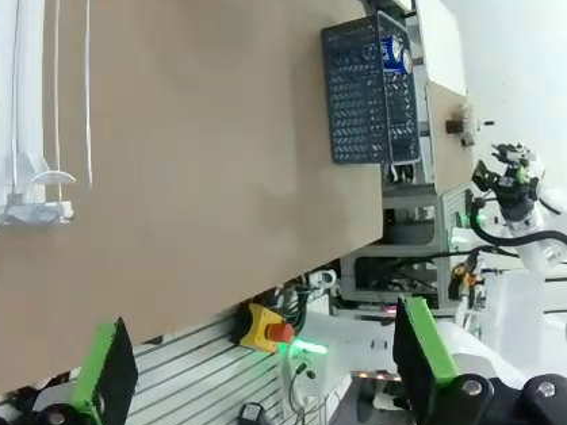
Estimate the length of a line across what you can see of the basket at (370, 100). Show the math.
Physical size ≈ 28.4 cm
Edges: (364, 18), (377, 163)
Size in pixels = √((377 − 364)² + (163 − 18)²) = 146 px
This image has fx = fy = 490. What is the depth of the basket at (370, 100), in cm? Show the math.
Distance = focal length × physical size / size in pixels = 490 × 28.4 / 146 = 95.3 cm
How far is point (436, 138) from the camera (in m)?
2.49
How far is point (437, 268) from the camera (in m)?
2.63
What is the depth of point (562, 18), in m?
3.48
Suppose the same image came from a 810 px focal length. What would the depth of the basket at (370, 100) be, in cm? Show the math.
Distance = focal length × physical size / size in pixels = 810 × 28.4 / 146 = 157.6 cm
